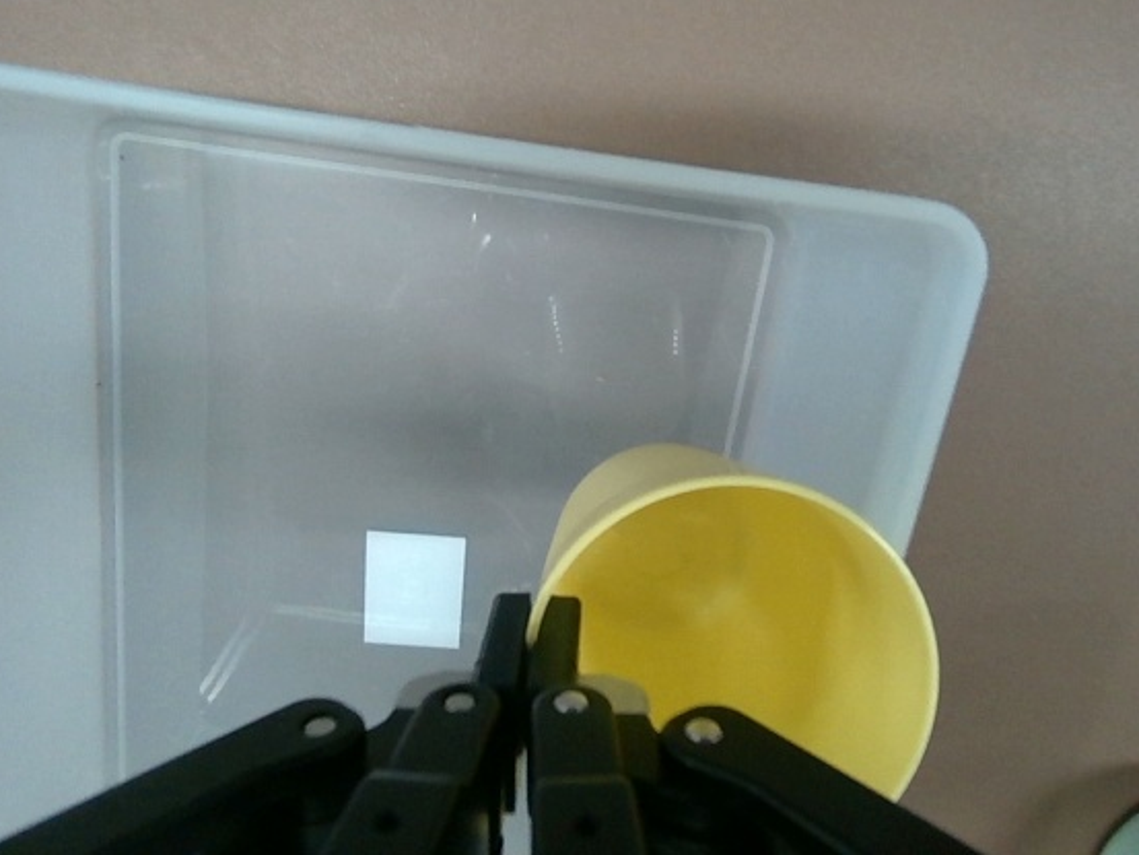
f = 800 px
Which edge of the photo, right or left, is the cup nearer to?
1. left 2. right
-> 2.
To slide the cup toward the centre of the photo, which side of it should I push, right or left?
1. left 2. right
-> 2.
